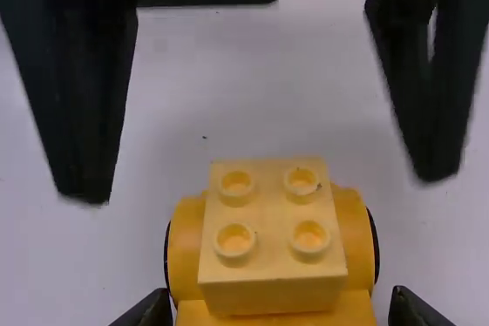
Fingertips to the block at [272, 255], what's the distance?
3 cm.
